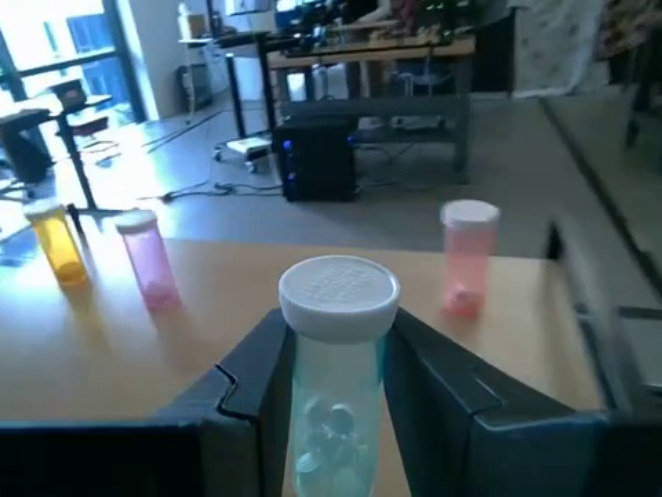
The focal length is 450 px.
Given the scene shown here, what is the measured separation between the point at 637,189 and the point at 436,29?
1.601 meters

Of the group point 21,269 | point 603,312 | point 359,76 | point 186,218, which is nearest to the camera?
point 603,312

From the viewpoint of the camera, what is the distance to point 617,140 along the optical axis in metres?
3.577

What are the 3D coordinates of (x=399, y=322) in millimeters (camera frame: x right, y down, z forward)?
(14, 16, 97)

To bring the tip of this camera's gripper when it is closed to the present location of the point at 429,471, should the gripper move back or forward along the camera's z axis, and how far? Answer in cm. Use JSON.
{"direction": "back", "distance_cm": 3.4}

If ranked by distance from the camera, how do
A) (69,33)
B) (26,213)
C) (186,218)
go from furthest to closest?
(69,33) → (186,218) → (26,213)

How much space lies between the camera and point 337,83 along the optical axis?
341.9cm

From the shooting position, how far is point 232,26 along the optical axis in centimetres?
345.3

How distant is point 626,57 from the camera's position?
13.852 ft

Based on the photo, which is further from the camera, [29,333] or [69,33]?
[69,33]

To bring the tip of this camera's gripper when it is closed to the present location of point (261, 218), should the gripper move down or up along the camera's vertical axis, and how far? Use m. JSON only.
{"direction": "up", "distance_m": 0.205}

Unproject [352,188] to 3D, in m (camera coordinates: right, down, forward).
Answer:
(0.134, -0.393, 2.961)

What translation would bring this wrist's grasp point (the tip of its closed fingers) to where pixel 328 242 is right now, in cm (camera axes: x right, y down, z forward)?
(-1.8, -5.3, 236.6)

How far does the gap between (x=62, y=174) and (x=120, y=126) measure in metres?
1.492

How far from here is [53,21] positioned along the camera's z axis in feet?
12.965

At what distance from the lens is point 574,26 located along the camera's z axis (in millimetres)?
4271

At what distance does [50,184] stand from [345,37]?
2611mm

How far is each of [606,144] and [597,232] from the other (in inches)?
60.03

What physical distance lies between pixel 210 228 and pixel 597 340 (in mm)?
2658

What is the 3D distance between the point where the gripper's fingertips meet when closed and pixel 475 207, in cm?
15.9

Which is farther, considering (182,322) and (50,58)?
(50,58)

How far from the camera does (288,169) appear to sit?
2961 millimetres

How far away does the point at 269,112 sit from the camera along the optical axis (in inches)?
132.87

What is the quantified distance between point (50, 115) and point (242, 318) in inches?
106.86

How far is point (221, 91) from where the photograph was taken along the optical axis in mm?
5623

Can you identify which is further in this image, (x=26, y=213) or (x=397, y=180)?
(x=397, y=180)

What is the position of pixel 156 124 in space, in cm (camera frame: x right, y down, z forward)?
(-200.7, -141.8, 499.1)
